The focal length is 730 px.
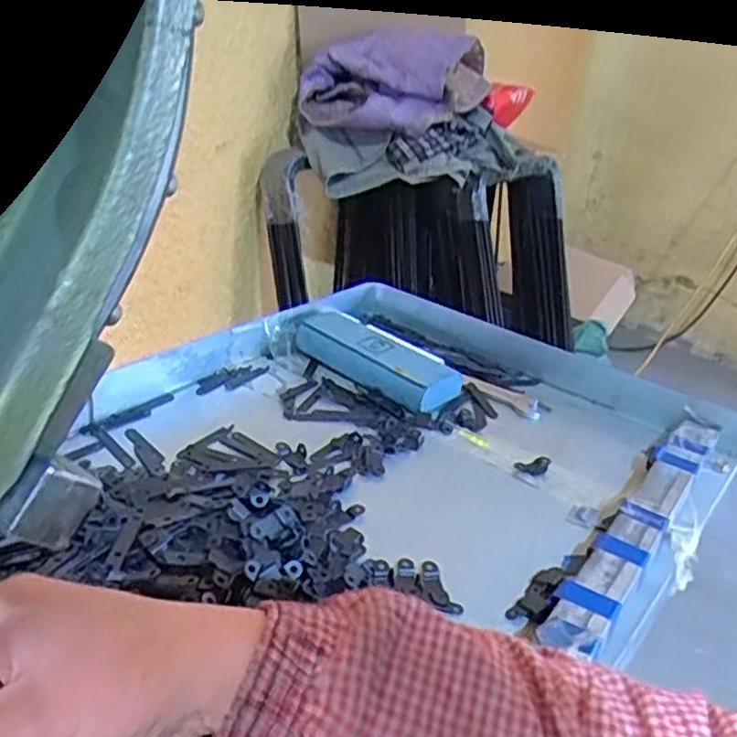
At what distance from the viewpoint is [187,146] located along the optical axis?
139.4 centimetres

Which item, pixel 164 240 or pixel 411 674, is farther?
pixel 164 240

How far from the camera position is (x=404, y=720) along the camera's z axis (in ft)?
0.872

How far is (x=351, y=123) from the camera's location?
58.72 inches

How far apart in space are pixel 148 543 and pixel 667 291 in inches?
102.73

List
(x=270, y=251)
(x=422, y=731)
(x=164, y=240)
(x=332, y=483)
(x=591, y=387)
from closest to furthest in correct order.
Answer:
1. (x=422, y=731)
2. (x=332, y=483)
3. (x=591, y=387)
4. (x=164, y=240)
5. (x=270, y=251)

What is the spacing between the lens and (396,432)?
58.6 centimetres

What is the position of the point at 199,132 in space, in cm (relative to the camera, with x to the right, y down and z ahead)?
(-32.3, -45.2, 139.3)

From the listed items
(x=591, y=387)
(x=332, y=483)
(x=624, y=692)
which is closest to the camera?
(x=624, y=692)

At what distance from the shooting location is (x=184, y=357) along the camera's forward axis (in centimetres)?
61.7

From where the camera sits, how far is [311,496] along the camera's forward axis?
0.493 metres

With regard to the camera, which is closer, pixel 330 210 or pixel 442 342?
pixel 442 342

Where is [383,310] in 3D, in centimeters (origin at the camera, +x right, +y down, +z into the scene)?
(1.6, -6.2, 78.2)

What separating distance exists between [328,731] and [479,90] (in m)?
1.386

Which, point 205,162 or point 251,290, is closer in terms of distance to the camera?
point 205,162

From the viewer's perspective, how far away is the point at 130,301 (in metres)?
1.419

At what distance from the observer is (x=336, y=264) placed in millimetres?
1910

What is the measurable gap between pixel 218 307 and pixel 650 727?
1412 mm

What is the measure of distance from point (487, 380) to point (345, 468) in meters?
0.211

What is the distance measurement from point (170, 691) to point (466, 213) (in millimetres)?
1409

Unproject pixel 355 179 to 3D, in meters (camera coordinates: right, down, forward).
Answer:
(-0.027, -0.386, 1.487)

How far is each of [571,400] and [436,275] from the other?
1.099 m

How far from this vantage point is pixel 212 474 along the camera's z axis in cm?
51.5
